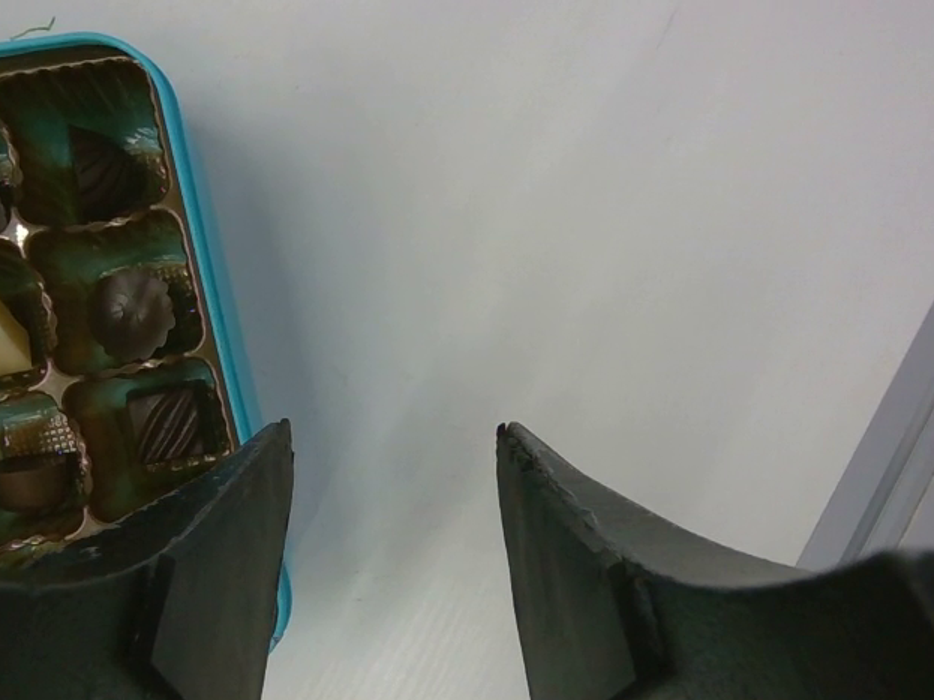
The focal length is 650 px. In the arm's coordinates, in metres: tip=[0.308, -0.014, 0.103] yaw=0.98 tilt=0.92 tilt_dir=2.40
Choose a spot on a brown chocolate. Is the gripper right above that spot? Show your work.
Brown chocolate: at (30, 478)
Going straight down, the gripper lands at: (347, 411)
Error right in the picture ≈ -0.100 m
Error up in the picture ≈ -0.018 m
Picture right, in the arm's axes = (cos(yaw), sin(yaw)) = (cos(0.98), sin(0.98)) = (0.557, 0.830)
Picture up, in the arm's axes = (-sin(yaw), cos(yaw)) = (-0.830, 0.557)
Move = error right × picture right + error up × picture up = -0.100 × (0.557, 0.830) + (-0.018) × (-0.830, 0.557) = (-0.041, -0.093) m
Goal = tip + move = (0.308, -0.014) + (-0.041, -0.093) = (0.267, -0.107) m
Length of the move = √((-0.041)² + (-0.093)²) = 0.102 m
Lined up (within 0.02 m)? 0.102 ≥ 0.02, so no
